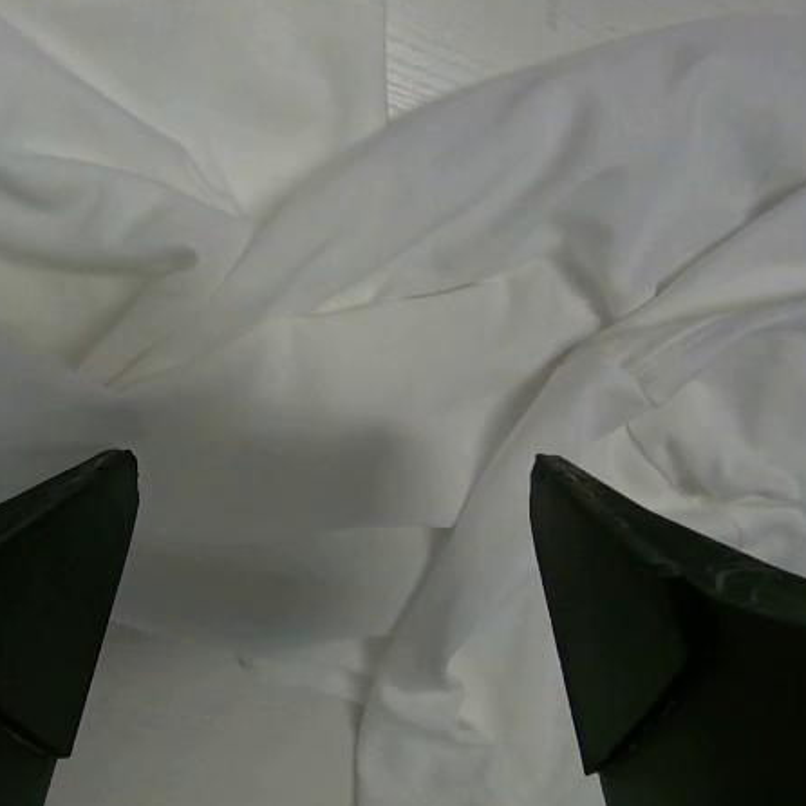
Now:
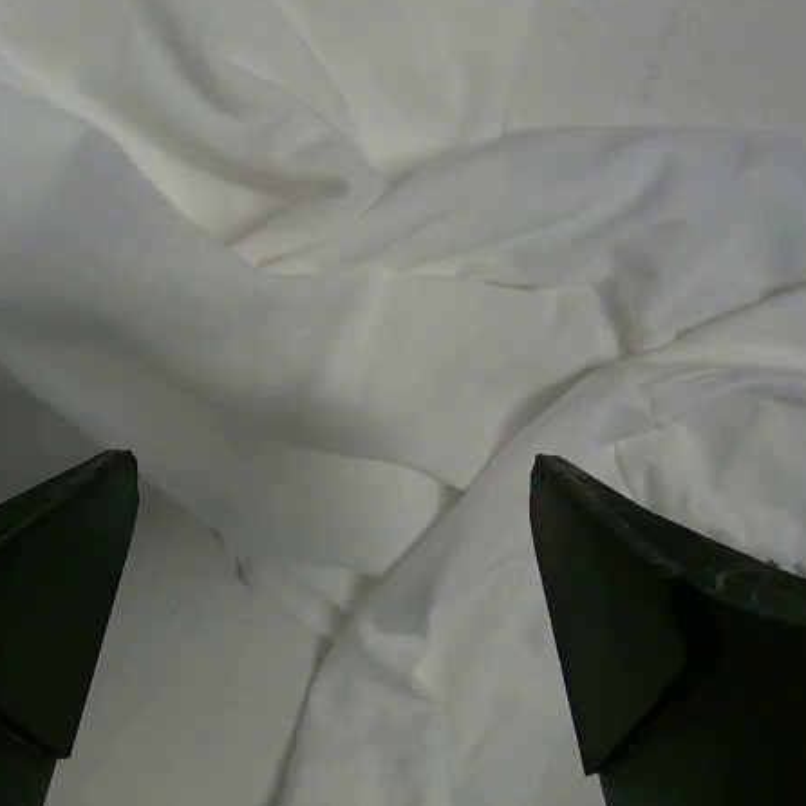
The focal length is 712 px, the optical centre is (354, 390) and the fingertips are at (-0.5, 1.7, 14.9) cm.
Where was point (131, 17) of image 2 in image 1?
out of view
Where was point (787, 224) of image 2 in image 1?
[756, 125]
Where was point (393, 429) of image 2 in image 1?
[349, 488]
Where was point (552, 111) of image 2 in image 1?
[442, 72]
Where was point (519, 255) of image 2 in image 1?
[439, 256]
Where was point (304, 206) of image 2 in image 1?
[155, 288]
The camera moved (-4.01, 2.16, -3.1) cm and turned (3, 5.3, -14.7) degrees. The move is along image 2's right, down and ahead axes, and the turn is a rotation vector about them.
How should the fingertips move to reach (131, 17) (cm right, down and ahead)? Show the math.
Same point in image 1: out of view, so can't triangulate
Estimated depth: about 18.0 cm
Right of the camera = (x - centre x) * depth / focal length = (131 - 354) * 18.0 / 712 = -5.6 cm
Down from the camera = (y - centre y) * depth / focal length = (17 - 390) * 18.0 / 712 = -9.4 cm
Offset = (right, down, depth) - fingertips = (-5.6, -9.4, 18.0) - (-0.5, 1.7, 14.9) = (-5.1, -11.1, 3.1) cm
Between the fingers? no
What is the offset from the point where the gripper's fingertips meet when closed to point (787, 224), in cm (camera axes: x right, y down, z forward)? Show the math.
Same point in image 1: (756, 125)
Lens distortion: small
Corrected for the turn = (756, 125) rotated by (-3, -5.3, 14.7) degrees = (714, 273)
Disparity in x = 714 - 787 = -73 px
Pixels from centre = 714 - 354 = 360 px
Depth = (focal length * move right - pixels from centre * move ahead) / disparity = (712 * (-4.01) - 360 * (-3.1)) / (-73) = (-2855.12 - (-1116)) / (-73) = -1739.12 / (-73) = 23.8 cm
Right of the camera = (x - centre x) * depth / focal length = (787 - 354) * 23.8 / 712 = 14.5 cm
Down from the camera = (y - centre y) * depth / focal length = (224 - 390) * 23.8 / 712 = -5.5 cm
Offset = (right, down, depth) - fingertips = (14.5, -5.5, 23.8) - (-0.5, 1.7, 14.9) = (15.0, -7.2, 8.9) cm
Between the fingers? no
